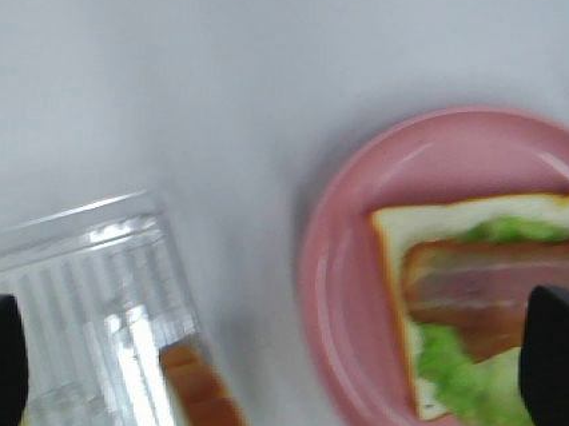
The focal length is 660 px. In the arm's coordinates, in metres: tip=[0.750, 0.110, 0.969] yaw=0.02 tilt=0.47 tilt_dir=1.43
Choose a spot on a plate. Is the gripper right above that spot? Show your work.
Plate: at (342, 275)
Going straight down, the gripper lands at: (225, 265)
Offset right in the image ≈ 0.062 m
Offset up in the image ≈ -0.004 m
Image right, in the arm's axes = (cos(yaw), sin(yaw)) = (cos(0.02), sin(0.02)) = (1.000, 0.020)
Image up, in the arm's axes = (-sin(yaw), cos(yaw)) = (-0.020, 1.000)
Move = offset right × image right + offset up × image up = 0.062 × (1.000, 0.020) + (-0.004) × (-0.020, 1.000) = (0.062, -0.003) m
New position = tip + move = (0.750, 0.110) + (0.062, -0.003) = (0.812, 0.107) m
Distance to move = √(0.062² + (-0.003)²) = 0.062 m
Lined up (within 0.02 m)? 0.062 ≥ 0.02, so no
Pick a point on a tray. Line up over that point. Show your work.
Tray: at (90, 301)
Going straight down, the gripper lands at: (225, 265)
Offset right in the image ≈ -0.071 m
Offset up in the image ≈ -0.020 m
Image right, in the arm's axes = (cos(yaw), sin(yaw)) = (cos(0.02), sin(0.02)) = (1.000, 0.020)
Image up, in the arm's axes = (-sin(yaw), cos(yaw)) = (-0.020, 1.000)
Move = offset right × image right + offset up × image up = -0.071 × (1.000, 0.020) + (-0.020) × (-0.020, 1.000) = (-0.071, -0.021) m
New position = tip + move = (0.750, 0.110) + (-0.071, -0.021) = (0.679, 0.089) m
Distance to move = √((-0.071)² + (-0.021)²) = 0.074 m
Lined up before the move (within 0.02 m)? 0.074 ≥ 0.02, so no
